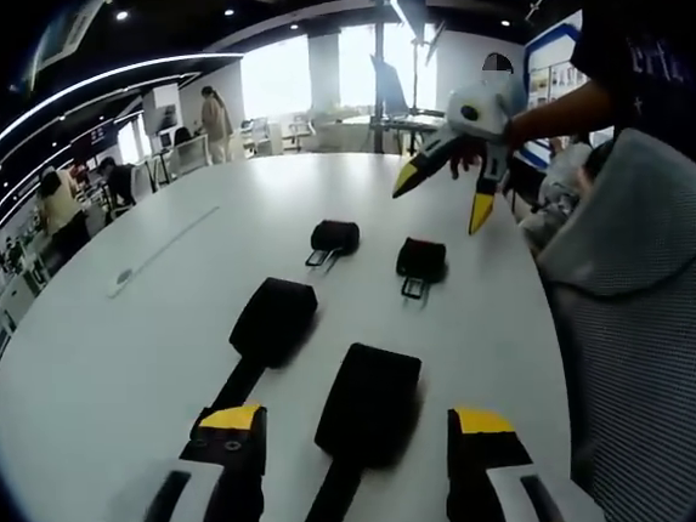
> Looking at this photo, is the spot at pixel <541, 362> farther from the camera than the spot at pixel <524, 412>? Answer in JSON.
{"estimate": true}
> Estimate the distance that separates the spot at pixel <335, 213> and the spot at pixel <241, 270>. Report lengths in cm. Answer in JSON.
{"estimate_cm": 17.7}
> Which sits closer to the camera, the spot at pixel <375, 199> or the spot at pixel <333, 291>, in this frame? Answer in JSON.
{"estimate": "spot at pixel <333, 291>"}
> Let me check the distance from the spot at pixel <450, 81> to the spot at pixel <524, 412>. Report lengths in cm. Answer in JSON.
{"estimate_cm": 416.4}
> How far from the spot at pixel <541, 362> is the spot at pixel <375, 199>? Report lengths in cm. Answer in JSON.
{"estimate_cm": 35.9}
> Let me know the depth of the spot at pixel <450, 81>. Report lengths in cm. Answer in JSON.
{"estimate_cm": 292.2}
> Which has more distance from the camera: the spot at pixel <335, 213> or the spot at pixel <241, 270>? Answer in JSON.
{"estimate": "spot at pixel <335, 213>"}
